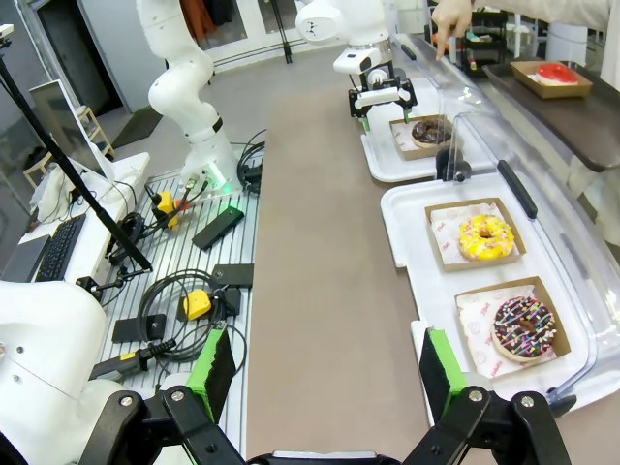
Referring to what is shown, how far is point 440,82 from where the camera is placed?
1.841 ft

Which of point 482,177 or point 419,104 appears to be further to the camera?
point 419,104

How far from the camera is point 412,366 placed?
1.440ft

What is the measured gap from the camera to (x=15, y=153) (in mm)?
2071

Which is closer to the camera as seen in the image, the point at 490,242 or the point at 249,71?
the point at 490,242

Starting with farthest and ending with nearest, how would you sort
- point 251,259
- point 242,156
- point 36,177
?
point 36,177 → point 242,156 → point 251,259

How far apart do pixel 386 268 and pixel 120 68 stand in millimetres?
4460

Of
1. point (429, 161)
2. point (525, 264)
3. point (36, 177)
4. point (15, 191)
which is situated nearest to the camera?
point (525, 264)

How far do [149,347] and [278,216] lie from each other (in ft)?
1.297

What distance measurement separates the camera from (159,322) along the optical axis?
754 millimetres

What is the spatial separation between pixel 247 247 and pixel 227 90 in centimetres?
323.0

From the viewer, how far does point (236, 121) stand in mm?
2923

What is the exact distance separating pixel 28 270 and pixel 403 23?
3.948m

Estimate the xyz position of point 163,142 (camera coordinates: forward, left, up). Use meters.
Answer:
(3.098, 1.423, 0.936)

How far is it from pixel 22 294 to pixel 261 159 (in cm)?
87.1

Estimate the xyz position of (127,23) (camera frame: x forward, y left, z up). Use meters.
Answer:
(3.146, 2.142, 2.526)

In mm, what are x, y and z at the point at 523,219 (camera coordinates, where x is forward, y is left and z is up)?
(539, -375, 36)

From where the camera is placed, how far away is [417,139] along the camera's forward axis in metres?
0.732

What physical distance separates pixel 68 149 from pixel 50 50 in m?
2.846

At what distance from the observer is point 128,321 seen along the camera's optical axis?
2.499 feet

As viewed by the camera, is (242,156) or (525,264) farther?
(242,156)

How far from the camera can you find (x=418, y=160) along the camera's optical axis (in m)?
0.706

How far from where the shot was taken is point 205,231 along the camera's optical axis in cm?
91.8
